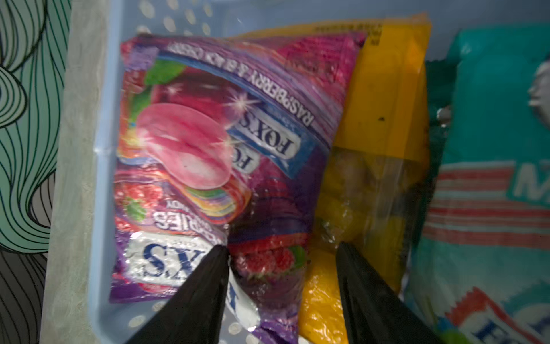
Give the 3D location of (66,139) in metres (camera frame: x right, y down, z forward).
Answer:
(-0.340, -0.047, 0.312)

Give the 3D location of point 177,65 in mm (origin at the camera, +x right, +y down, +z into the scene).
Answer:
(-46, -46, 90)

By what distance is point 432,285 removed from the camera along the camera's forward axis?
7.8cm

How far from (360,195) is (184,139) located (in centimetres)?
8.8

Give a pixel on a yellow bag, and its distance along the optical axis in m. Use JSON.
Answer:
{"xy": [384, 112], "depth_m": 0.093}

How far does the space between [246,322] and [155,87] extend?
11.4cm

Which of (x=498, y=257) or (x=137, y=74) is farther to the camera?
(x=137, y=74)

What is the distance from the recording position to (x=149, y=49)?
0.09 meters

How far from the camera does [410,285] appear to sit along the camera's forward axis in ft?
0.29

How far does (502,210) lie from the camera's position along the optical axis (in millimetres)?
68

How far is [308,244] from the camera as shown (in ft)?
0.31

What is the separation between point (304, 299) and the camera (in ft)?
0.32

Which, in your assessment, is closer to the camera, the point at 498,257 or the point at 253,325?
the point at 498,257

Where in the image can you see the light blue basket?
(99, 179)

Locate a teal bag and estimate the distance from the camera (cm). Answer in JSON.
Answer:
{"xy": [490, 143], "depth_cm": 7.1}

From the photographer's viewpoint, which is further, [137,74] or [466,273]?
[137,74]

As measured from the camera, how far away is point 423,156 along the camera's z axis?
0.308ft

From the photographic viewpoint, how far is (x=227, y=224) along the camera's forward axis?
0.323 ft

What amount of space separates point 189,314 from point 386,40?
0.13 metres

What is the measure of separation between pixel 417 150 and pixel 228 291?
111 mm
